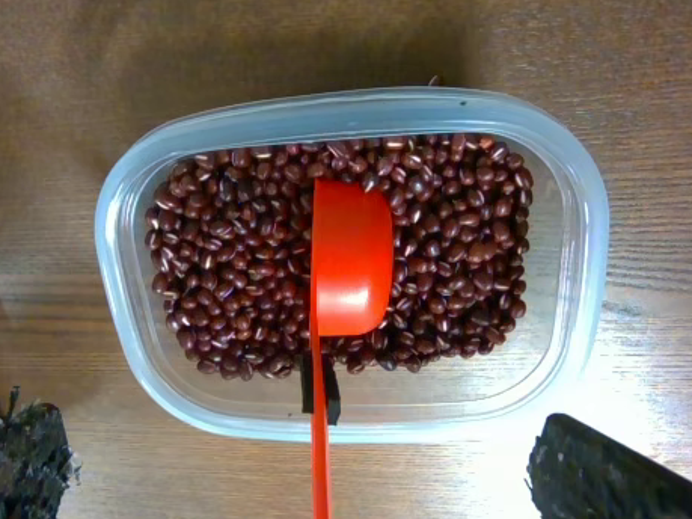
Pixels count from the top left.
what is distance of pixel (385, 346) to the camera 19.5 centimeters
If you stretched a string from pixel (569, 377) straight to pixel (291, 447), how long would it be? 16.7 centimeters
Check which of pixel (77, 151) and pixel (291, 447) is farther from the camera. pixel (291, 447)
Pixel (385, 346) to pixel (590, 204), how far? 8.9 centimeters
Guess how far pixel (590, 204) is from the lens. 14.5 centimeters
